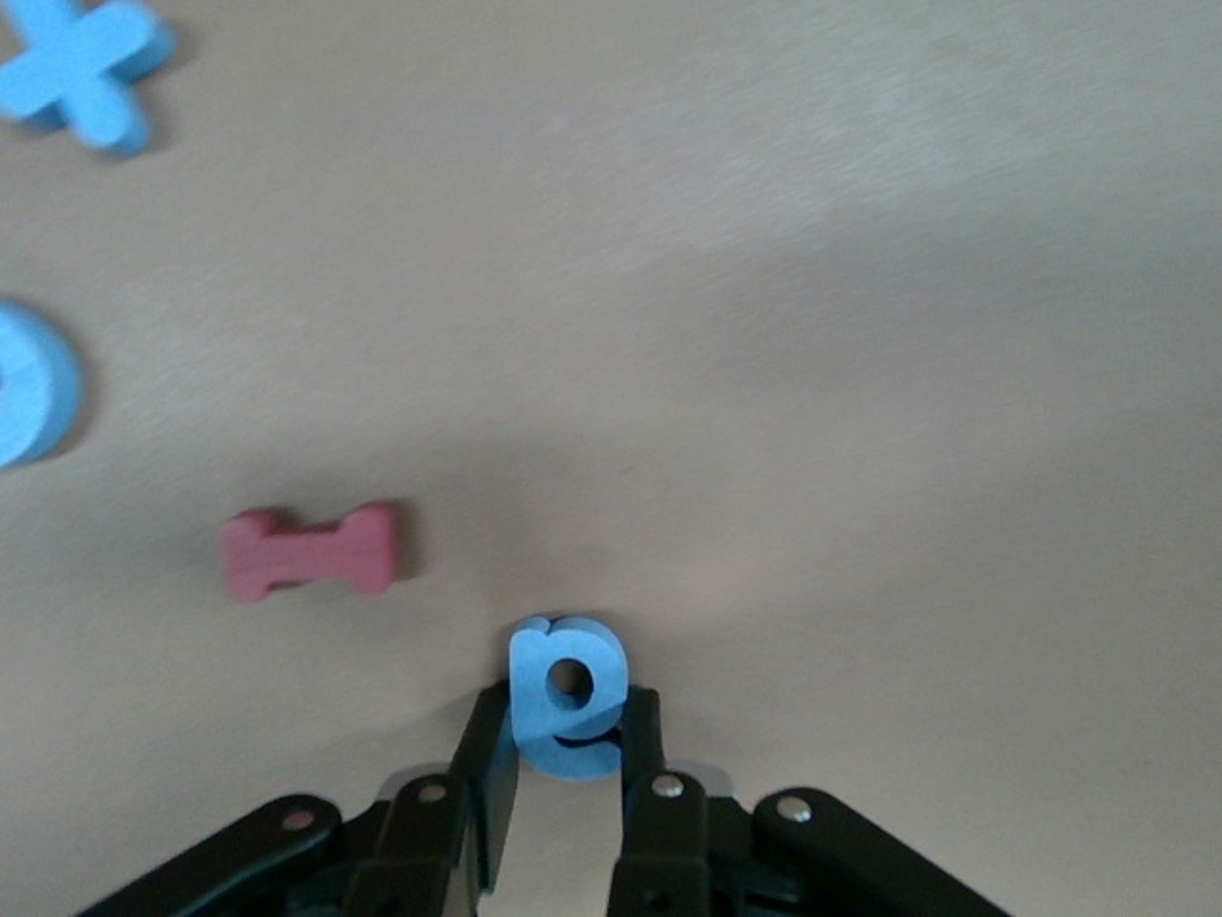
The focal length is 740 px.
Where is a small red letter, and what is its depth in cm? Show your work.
Location: (312, 551)
Edges: (223, 557), (402, 546)
Apparent size = √((402 − 223)² + (557 − 546)²) = 179 px
Physical size ≈ 3.4 cm
Distance = focal length × physical size ÷ apparent size = 740 × 3.4 ÷ 179 = 14.1 cm
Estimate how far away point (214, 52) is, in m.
0.13
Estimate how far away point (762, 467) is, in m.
0.15
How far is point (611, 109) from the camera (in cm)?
14.1
